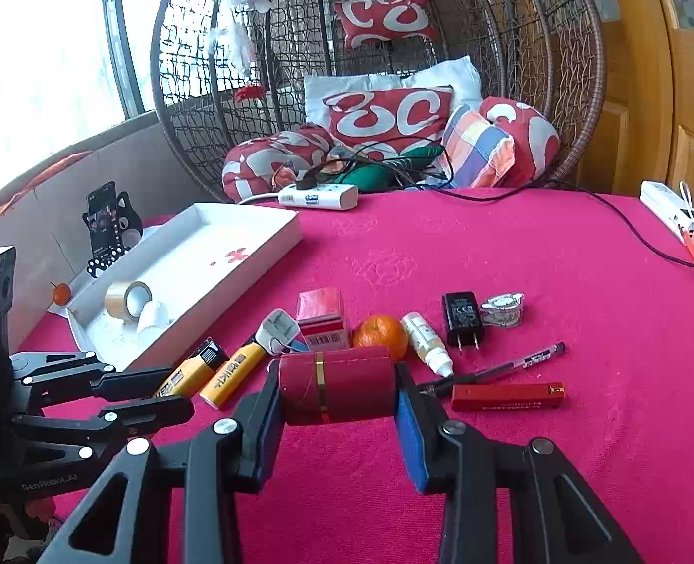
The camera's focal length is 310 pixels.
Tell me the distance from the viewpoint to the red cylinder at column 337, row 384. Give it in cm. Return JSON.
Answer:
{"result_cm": 10.1}
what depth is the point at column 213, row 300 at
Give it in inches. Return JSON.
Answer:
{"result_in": 11.5}
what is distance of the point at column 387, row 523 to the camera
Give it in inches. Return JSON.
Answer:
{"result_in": 5.2}
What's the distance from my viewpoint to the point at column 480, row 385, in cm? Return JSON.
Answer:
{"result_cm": 17.7}
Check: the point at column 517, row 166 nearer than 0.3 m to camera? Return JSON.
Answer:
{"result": false}
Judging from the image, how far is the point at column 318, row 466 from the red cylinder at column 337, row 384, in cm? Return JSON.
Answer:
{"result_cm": 10.9}
